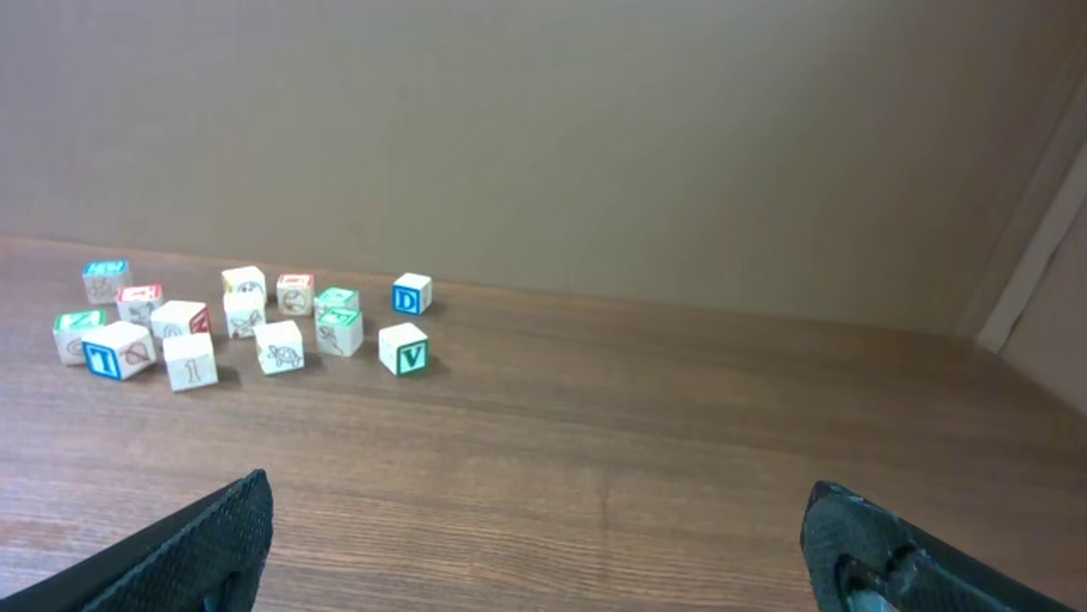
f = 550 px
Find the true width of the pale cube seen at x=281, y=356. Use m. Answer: 0.032 metres.
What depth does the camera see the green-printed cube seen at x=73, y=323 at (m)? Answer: 0.409 metres.
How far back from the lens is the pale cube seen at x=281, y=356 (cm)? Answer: 42.9 centimetres.
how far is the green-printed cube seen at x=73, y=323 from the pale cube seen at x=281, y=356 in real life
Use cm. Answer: 15.1 centimetres.
